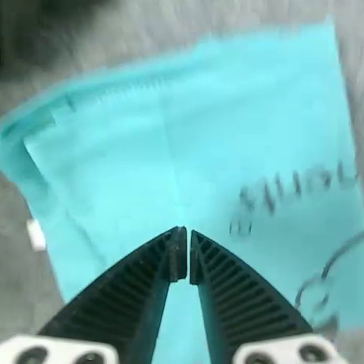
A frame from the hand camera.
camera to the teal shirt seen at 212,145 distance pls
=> about 16.4 centimetres
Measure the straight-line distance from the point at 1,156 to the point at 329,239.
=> about 17.5 centimetres
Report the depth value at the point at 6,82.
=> about 16.8 centimetres
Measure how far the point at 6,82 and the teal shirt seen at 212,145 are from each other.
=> about 10.0 centimetres
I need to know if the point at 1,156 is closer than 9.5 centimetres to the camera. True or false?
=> false
